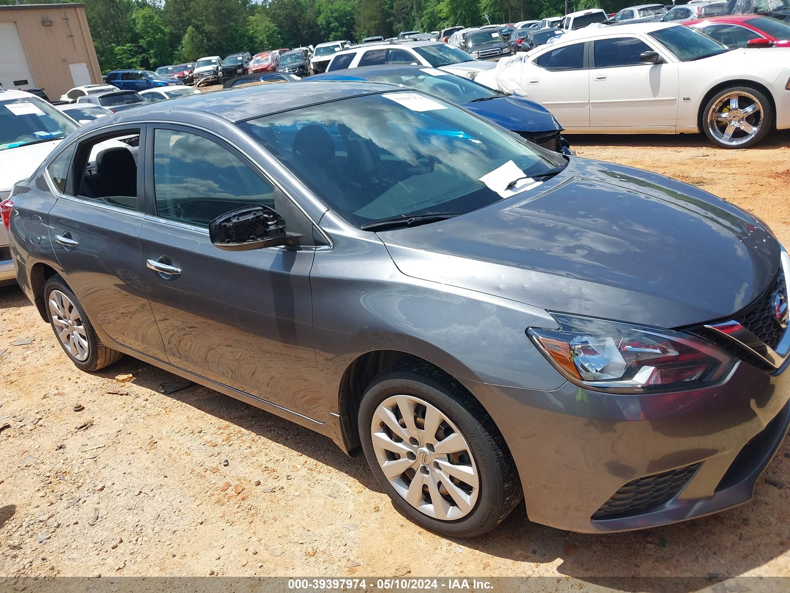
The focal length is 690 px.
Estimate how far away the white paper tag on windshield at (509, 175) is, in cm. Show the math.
Edge pixels: (478, 179), (541, 182)
Real size ≈ 30.8 cm
Size in the image = √((541 - 478)² + (182 - 179)²) = 63 px
Depth = focal length · real size / size in the image = 690 · 30.8 / 63 = 337.3 cm
